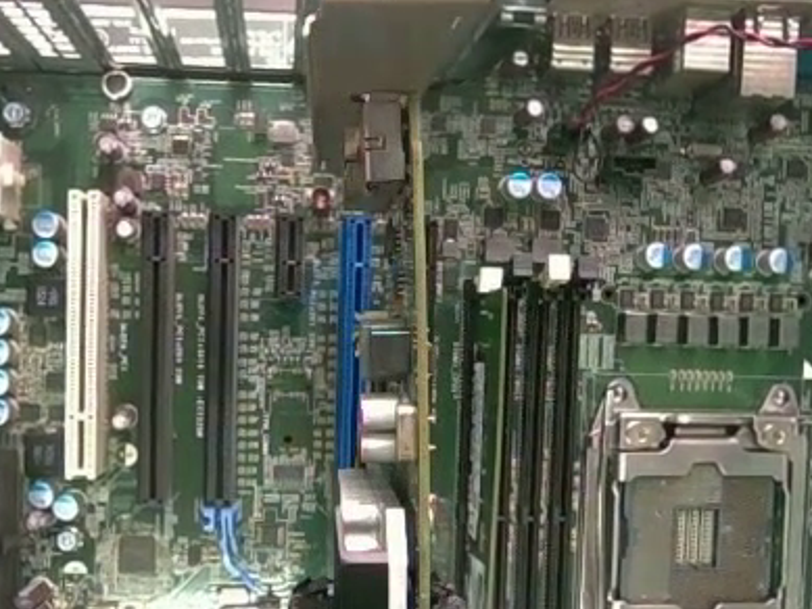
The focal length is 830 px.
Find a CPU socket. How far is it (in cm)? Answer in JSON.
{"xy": [694, 516], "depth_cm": 27.0}
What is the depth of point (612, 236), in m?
0.27
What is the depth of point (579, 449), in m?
0.27
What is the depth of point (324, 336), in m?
0.26
